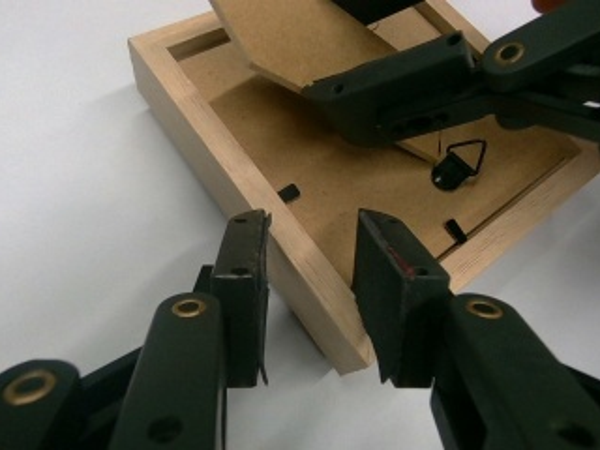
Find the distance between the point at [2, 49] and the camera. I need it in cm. 14.6 centimeters
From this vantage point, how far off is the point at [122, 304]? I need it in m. 0.116 meters
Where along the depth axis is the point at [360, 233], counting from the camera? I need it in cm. 8.8 centimeters
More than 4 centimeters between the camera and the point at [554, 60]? Yes
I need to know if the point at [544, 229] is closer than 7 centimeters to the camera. No
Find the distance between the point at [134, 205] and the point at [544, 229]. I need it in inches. 6.2 inches
